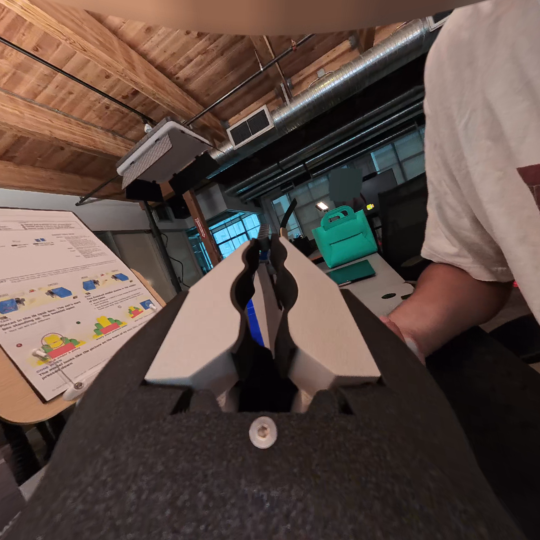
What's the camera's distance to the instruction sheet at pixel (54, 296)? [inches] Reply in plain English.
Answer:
The distance between the lens and the instruction sheet at pixel (54, 296) is 17.5in.
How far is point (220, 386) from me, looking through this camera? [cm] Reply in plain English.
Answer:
The estimated depth of point (220, 386) from the camera is 6.8cm.
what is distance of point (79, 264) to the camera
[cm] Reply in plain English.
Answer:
From the viewpoint of this photo, point (79, 264) is 53.0cm away.
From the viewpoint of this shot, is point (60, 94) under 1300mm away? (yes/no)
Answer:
No
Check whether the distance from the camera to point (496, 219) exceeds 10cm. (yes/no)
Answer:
Yes
